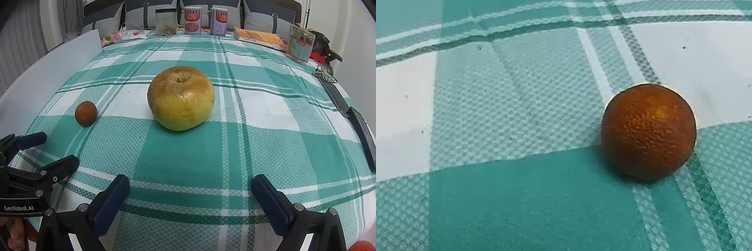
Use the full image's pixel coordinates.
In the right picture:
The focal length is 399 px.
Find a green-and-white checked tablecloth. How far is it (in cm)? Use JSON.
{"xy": [521, 238], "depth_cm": 12.1}
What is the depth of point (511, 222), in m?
0.12
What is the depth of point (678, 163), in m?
0.12
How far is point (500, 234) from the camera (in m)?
0.12
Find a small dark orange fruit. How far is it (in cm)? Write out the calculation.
Position in the image: (649, 131)
Opposite edges: (648, 83), (648, 182)
Size in the image = 182 - 83 = 99 px
Actual size ≈ 3.2 cm
Distance = focal length × actual size / size in the image = 399 × 3.2 / 99 = 12.9 cm
